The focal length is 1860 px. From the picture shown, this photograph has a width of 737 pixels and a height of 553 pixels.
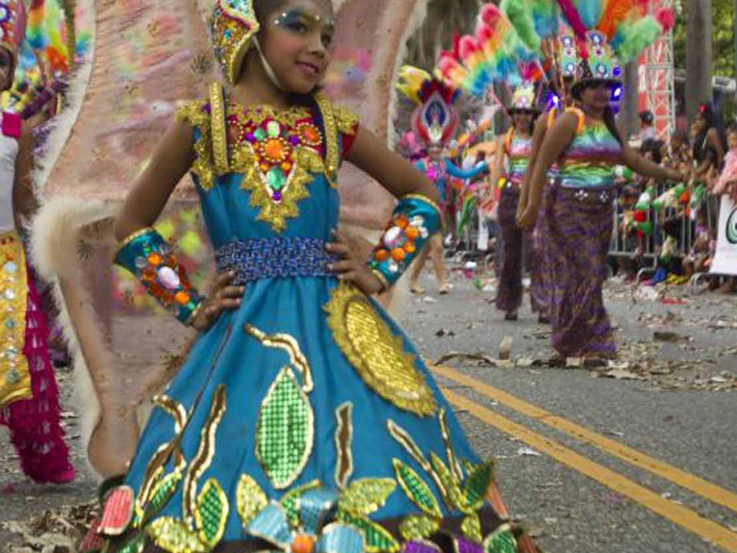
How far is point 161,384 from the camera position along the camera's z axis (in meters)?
5.74

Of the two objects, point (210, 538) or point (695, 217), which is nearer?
point (210, 538)

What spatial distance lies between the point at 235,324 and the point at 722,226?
55.4ft

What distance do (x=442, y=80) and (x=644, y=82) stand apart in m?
16.8

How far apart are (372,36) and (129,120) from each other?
75 centimetres

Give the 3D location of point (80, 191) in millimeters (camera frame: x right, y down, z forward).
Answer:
(-833, -245, 5404)

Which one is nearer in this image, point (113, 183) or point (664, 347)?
point (113, 183)

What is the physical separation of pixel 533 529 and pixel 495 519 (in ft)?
7.43

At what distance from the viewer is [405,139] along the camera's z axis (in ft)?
81.8

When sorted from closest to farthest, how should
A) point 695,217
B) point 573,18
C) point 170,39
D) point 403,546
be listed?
point 403,546
point 170,39
point 573,18
point 695,217

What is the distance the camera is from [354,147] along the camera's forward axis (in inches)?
186

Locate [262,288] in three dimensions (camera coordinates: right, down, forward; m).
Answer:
(-0.24, 0.03, 4.25)

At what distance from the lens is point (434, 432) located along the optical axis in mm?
4003

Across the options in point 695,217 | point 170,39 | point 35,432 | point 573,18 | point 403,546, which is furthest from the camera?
point 695,217

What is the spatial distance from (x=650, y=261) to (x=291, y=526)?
21.1 meters

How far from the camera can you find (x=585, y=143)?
38.8 ft

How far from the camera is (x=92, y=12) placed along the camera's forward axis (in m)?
5.39

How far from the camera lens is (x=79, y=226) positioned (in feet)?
18.3

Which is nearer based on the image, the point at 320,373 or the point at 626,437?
the point at 320,373

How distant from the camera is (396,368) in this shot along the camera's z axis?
4100 millimetres

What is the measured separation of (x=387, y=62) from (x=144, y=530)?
211 cm

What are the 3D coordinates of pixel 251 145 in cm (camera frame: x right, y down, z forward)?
(-28, -31, 448)

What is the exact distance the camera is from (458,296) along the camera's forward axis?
21.0 metres
